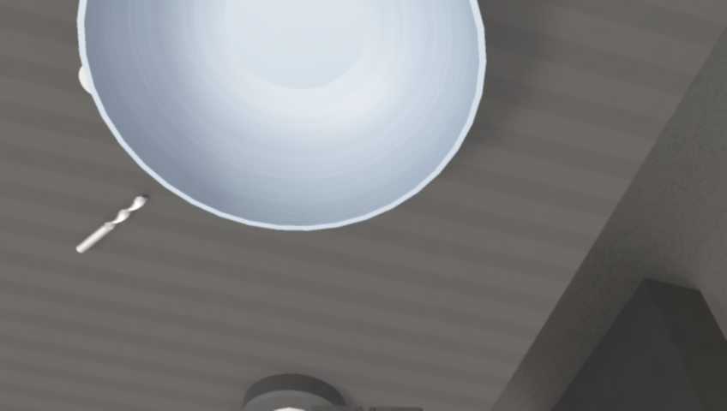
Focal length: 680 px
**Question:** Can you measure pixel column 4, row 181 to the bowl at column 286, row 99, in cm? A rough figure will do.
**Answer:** 21 cm.

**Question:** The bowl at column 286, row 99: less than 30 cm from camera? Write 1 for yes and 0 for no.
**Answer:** 0

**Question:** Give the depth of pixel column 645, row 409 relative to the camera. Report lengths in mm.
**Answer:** 1506 mm.

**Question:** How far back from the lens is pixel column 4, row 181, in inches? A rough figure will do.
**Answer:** 18 in.

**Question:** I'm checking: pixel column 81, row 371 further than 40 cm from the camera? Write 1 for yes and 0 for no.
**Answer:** 1

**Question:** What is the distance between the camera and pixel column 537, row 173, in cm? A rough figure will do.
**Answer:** 44 cm.

